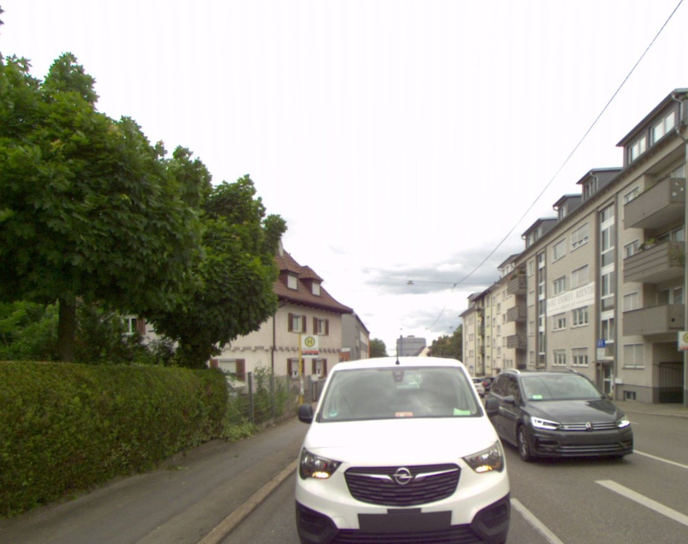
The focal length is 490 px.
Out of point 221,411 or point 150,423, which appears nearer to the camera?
point 150,423

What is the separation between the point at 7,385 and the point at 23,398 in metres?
0.18

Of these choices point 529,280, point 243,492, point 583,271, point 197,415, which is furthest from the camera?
point 529,280

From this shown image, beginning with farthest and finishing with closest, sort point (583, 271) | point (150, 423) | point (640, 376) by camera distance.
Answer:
point (583, 271) → point (640, 376) → point (150, 423)

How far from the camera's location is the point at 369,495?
10.6ft

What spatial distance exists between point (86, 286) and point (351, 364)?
50.5 meters

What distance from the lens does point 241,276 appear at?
10107 millimetres

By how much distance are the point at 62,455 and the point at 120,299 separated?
1929mm

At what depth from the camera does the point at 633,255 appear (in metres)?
25.1

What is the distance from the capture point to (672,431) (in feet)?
39.9

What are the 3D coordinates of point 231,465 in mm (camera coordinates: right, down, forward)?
(-2076, 3559, 8761)

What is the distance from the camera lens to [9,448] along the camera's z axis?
4807mm

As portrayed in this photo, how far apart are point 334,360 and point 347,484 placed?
111 ft

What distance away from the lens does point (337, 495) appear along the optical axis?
3273 mm

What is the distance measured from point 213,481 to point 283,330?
911 inches

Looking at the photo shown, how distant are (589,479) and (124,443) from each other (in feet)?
22.3

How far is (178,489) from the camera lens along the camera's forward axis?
22.1 feet

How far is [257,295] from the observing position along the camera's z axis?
10280 millimetres

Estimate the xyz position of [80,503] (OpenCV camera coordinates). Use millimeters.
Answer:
(-3193, 2816, 5906)

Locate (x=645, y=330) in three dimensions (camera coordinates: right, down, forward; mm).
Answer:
(14283, 2629, 21301)

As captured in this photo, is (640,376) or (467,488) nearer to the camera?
(467,488)

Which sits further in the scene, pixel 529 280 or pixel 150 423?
pixel 529 280

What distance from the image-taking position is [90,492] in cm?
609
